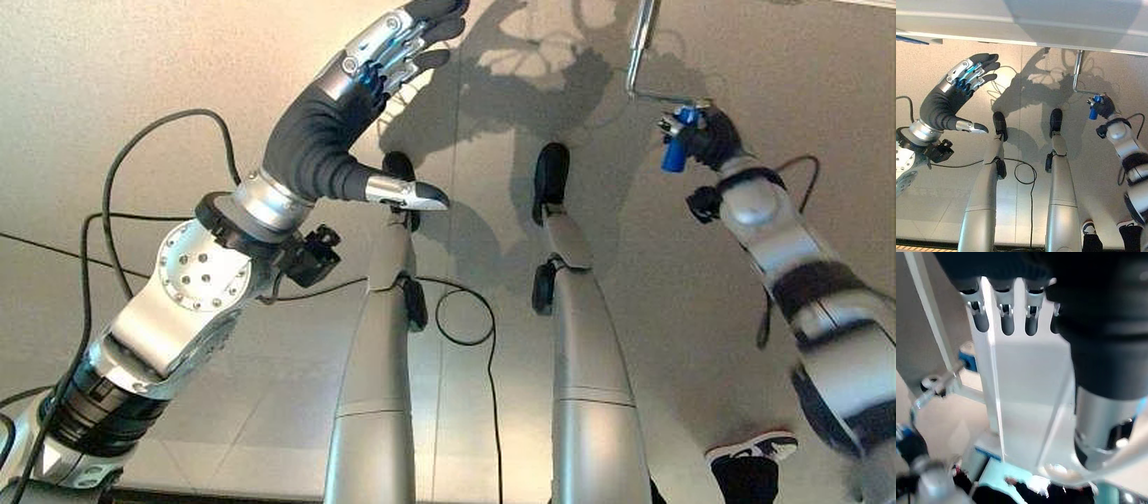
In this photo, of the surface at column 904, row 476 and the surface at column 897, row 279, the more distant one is the surface at column 897, row 279.
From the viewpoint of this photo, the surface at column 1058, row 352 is 20.3 centimeters away.
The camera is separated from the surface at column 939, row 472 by 32.5 centimeters.
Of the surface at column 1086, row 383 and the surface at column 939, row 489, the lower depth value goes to the surface at column 1086, row 383.
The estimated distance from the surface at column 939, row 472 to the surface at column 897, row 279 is 54.5 centimeters.
